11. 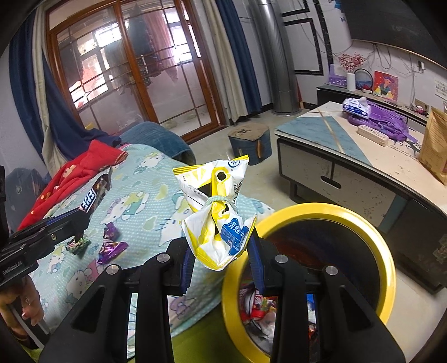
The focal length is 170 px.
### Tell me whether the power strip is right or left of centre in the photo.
right

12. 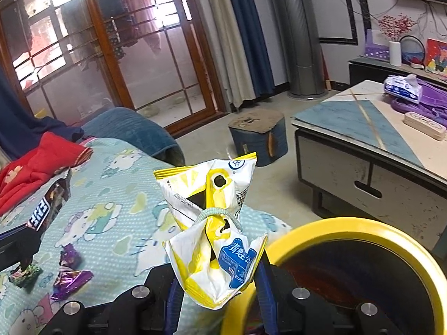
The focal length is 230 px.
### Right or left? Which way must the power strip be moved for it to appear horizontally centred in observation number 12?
left

